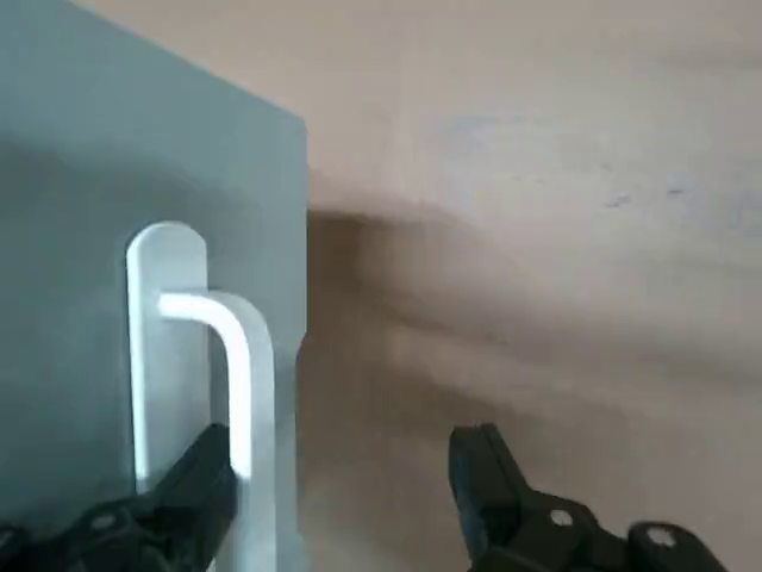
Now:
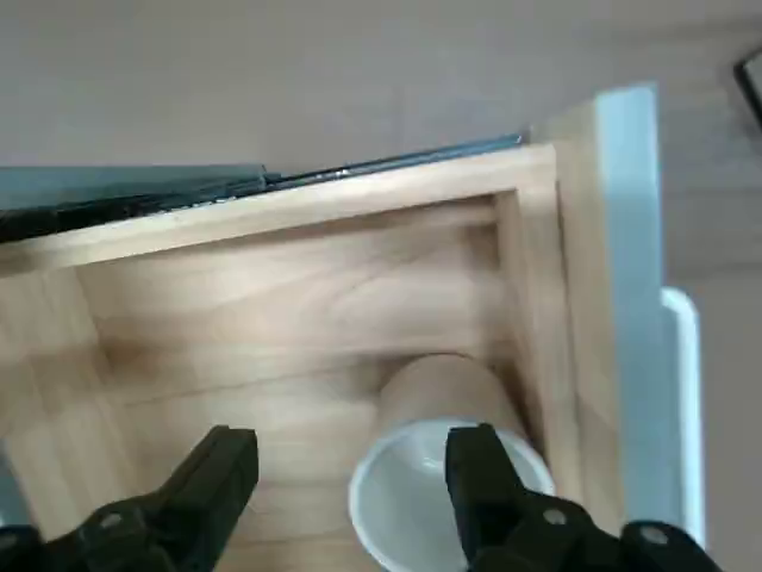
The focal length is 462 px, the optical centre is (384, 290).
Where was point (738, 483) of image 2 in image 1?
out of view
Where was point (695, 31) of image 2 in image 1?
out of view
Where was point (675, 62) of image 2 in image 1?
[735, 95]
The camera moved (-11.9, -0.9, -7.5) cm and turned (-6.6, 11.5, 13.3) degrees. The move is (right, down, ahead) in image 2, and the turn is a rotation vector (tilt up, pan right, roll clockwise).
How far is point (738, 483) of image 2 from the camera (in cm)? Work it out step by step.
Same point in image 1: out of view, so can't triangulate
Estimated depth ~ 47.7 cm
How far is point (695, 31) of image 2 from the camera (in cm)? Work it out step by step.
Same point in image 1: out of view, so can't triangulate
Estimated depth ~ 37.4 cm
